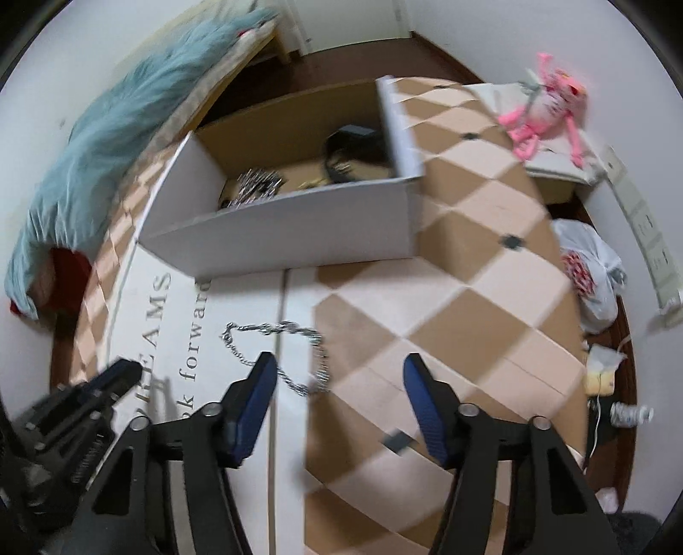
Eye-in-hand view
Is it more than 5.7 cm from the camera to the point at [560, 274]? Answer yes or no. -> Yes.
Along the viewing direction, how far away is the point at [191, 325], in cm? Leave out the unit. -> 18.6
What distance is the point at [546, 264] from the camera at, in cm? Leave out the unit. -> 13.9
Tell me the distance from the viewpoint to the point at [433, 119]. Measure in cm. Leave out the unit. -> 21.5
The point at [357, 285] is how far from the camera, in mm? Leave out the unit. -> 167
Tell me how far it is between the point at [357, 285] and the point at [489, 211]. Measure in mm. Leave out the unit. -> 113
